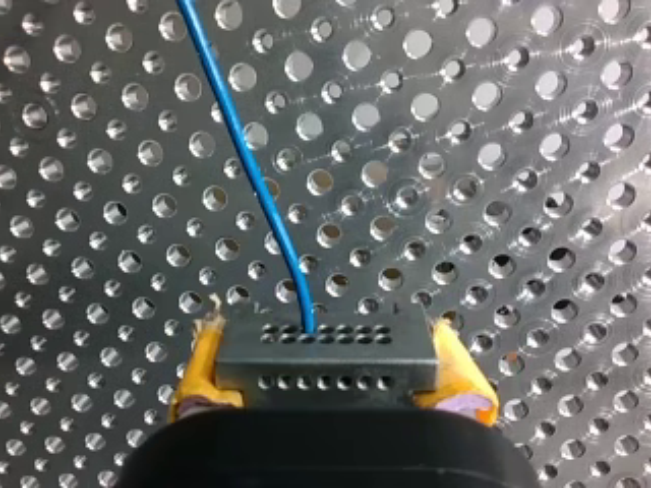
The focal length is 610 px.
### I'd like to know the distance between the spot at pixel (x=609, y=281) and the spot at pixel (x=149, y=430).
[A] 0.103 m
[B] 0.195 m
[B] 0.195 m

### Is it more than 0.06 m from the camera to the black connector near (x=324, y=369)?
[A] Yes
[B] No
[A] Yes

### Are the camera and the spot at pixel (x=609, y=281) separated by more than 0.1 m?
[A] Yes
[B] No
[A] Yes

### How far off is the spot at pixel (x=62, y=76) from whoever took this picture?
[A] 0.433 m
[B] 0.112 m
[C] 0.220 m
[C] 0.220 m

